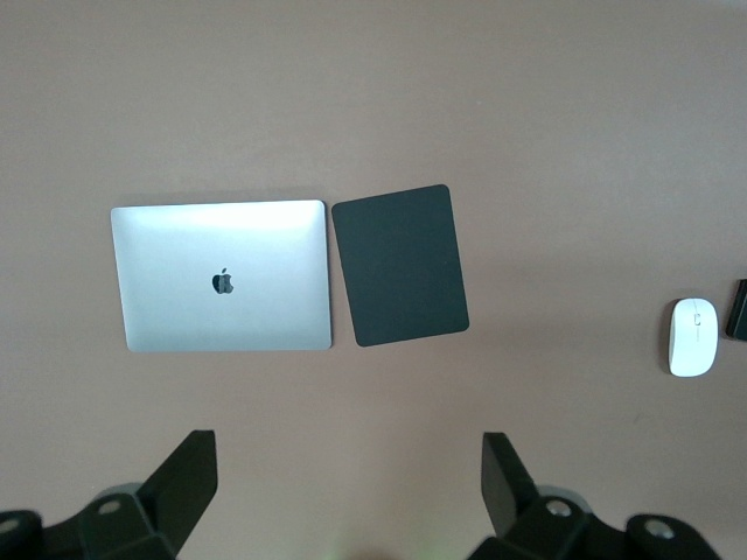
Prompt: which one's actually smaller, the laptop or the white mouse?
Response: the white mouse

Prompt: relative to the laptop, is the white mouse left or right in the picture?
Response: right

